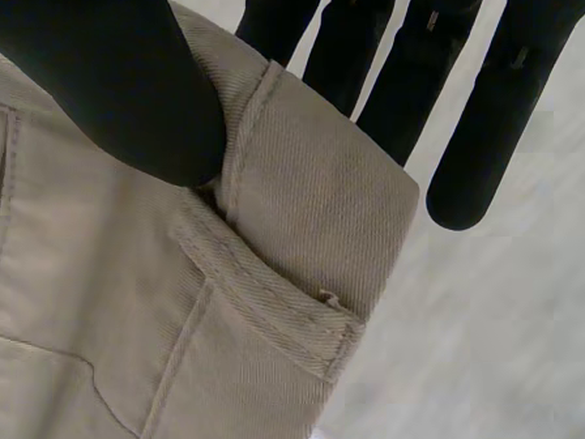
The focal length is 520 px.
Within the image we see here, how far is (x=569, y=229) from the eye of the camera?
482 mm

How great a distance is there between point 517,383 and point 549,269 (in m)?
0.112

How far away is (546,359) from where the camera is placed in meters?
0.479

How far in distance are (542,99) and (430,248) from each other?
0.182 metres

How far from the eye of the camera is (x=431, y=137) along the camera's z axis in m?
0.534

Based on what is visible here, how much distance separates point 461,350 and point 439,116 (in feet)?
0.779

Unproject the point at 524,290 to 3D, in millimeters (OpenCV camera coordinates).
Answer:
(222, 68, 490)

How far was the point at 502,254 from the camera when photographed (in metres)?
0.499

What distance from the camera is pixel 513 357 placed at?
0.487 meters

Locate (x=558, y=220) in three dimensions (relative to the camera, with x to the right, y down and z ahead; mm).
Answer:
(254, 1, 486)

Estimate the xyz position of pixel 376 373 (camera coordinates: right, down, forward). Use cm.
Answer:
(8.6, 15.6, 52.5)

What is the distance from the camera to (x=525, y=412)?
48.0 cm

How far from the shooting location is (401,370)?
0.519 meters

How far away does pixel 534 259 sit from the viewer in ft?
1.606

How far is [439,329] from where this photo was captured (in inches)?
20.11
